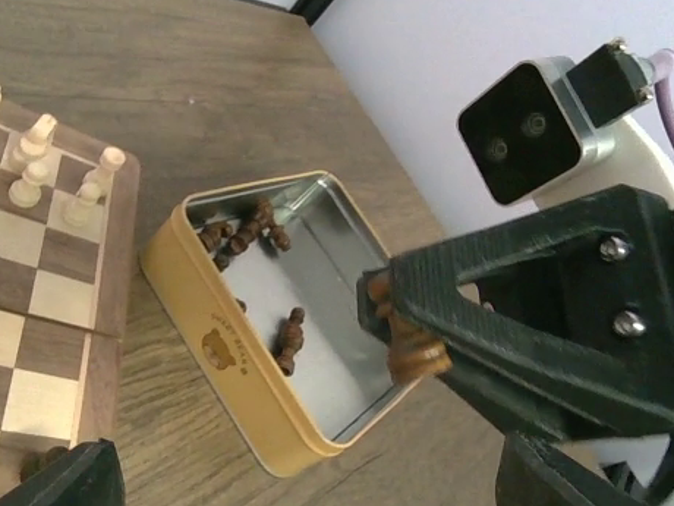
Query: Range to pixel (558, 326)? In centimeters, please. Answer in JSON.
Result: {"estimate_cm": 18.1}
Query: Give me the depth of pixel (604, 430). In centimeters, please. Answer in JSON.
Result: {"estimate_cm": 16.6}
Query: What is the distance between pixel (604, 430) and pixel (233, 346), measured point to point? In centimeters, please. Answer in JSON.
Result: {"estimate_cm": 22.4}
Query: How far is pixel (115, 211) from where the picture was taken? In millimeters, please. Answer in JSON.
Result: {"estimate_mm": 350}
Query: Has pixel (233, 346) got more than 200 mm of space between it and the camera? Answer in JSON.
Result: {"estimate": true}
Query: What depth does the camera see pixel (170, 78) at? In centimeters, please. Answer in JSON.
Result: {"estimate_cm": 51.0}
